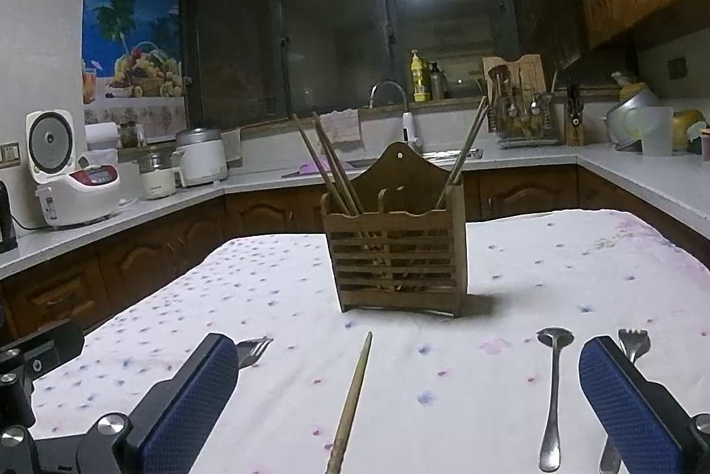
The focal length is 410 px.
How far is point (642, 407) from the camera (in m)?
0.071
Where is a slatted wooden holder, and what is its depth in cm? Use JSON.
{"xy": [403, 255], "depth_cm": 43.6}
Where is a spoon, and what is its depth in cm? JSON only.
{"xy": [555, 337], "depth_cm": 34.9}
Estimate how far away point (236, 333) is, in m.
0.424
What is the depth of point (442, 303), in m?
0.436
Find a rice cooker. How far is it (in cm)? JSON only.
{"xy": [198, 147], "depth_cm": 180.8}
